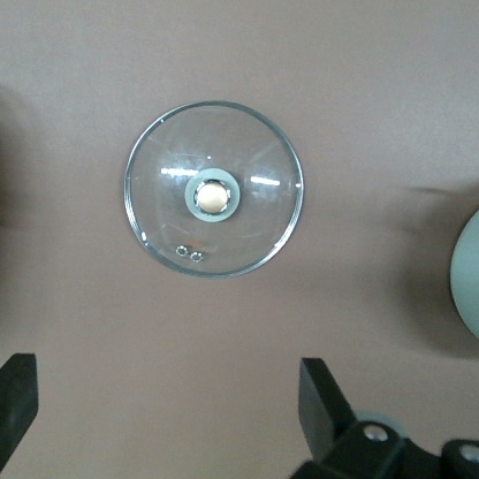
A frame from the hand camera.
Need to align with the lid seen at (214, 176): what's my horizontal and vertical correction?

Roughly 0.032 m to the right and 0.073 m up.

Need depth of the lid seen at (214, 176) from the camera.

0.568 m.

